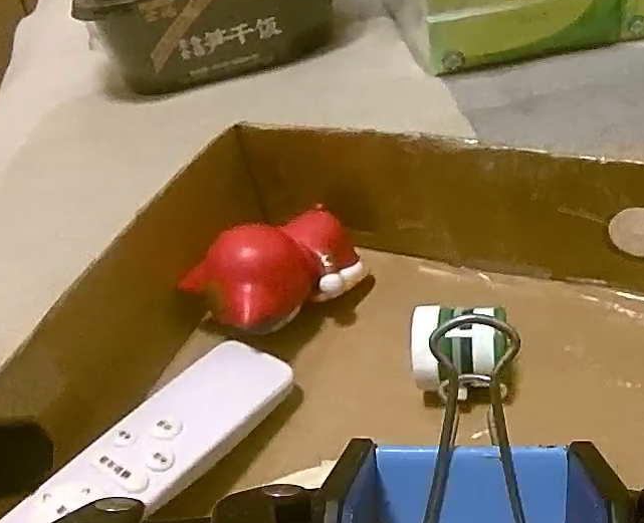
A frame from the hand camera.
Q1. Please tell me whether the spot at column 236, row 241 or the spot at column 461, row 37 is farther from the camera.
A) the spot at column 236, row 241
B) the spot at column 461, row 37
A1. B

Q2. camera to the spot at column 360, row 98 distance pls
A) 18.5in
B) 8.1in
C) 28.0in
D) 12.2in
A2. A

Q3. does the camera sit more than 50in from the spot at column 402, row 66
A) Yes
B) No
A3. B

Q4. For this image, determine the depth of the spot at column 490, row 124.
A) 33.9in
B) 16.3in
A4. B

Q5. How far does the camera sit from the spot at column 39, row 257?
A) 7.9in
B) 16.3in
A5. B

